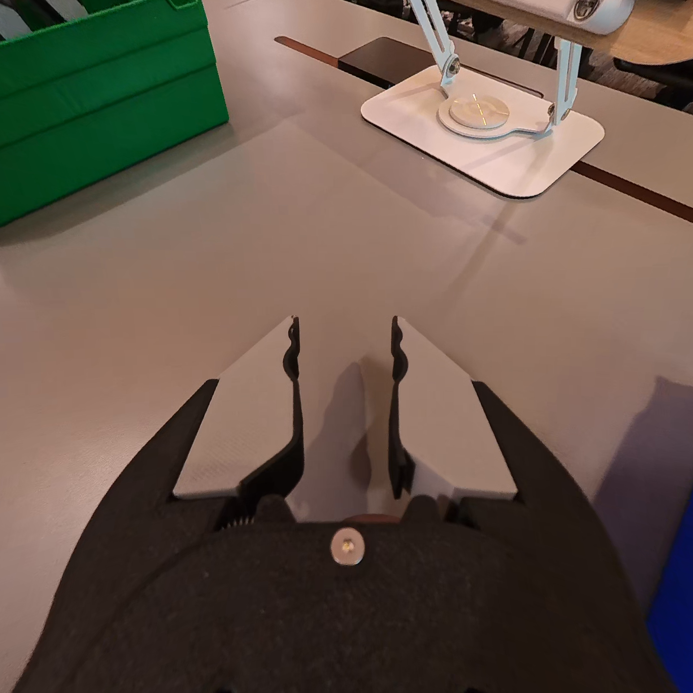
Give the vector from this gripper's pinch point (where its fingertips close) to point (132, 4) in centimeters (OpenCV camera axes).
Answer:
(-16.5, -25.0, 7.2)

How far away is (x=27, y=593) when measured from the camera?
0.481 ft

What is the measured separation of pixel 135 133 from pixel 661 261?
1.574 ft

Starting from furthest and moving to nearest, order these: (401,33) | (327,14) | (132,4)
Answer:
(327,14) → (401,33) → (132,4)

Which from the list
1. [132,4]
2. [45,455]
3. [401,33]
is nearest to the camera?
[45,455]

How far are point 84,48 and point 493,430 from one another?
37.8 cm

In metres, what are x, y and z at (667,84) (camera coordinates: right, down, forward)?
(1.288, -1.050, 1.166)

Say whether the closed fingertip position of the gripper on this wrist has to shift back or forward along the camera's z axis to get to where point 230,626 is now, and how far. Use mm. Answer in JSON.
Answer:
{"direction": "back", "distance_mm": 112}

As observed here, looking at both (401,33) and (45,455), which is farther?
(401,33)

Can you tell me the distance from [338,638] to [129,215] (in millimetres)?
346

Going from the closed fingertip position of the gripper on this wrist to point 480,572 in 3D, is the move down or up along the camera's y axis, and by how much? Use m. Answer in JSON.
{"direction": "down", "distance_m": 0.051}

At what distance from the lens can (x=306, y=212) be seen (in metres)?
0.27

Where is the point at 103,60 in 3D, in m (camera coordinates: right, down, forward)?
(-0.197, -0.231, 0.235)

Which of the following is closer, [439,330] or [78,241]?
[439,330]

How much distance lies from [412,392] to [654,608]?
0.17m

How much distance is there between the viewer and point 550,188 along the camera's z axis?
0.27 metres

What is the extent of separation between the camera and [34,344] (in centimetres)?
21.1

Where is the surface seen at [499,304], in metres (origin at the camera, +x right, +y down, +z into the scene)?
(0.115, -0.031, 0.218)

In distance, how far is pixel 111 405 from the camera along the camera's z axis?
0.622ft

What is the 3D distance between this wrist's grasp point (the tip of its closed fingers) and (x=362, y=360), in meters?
0.05

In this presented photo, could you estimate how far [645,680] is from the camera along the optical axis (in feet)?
0.13

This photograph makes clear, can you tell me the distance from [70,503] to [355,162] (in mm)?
349

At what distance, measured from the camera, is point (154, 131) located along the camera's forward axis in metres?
0.29

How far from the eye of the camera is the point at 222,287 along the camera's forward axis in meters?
0.23

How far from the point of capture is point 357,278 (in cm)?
23.2

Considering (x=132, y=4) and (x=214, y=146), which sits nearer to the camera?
(x=132, y=4)

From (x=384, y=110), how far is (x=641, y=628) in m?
0.42
